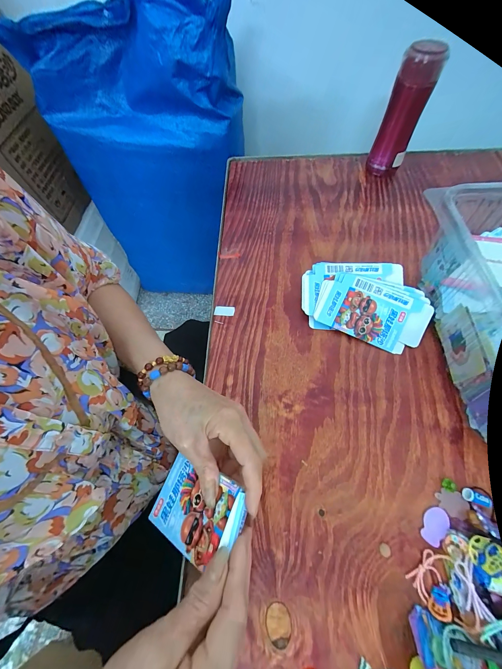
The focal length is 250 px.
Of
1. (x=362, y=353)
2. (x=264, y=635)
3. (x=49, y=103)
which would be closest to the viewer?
(x=264, y=635)

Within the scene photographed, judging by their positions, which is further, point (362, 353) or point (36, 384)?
point (362, 353)

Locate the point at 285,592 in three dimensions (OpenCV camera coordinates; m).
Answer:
(0.034, 0.252, 0.242)

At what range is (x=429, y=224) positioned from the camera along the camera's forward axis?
0.470 meters

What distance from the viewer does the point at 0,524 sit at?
0.539 ft

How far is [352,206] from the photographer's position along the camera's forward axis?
1.641 ft

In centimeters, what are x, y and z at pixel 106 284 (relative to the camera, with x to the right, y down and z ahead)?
(-18.8, -6.5, 32.1)

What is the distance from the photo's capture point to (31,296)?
18.3 cm

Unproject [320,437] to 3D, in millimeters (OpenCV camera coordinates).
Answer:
(86, 127, 305)

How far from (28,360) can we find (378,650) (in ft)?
1.260

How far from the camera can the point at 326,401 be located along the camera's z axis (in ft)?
1.066

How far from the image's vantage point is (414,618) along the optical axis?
0.225m

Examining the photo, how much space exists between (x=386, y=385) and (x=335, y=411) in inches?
3.19

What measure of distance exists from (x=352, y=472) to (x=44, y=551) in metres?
0.293

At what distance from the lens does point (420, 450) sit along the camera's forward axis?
0.964ft

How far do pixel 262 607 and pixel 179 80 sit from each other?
33.42 inches

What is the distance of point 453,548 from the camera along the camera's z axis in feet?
0.783

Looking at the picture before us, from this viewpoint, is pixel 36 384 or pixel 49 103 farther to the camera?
pixel 49 103

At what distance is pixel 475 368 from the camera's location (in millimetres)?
279

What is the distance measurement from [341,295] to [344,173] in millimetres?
380

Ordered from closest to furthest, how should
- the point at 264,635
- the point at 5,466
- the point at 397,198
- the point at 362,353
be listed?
the point at 5,466
the point at 264,635
the point at 362,353
the point at 397,198

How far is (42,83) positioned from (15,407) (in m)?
0.784

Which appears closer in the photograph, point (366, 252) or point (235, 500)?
point (235, 500)
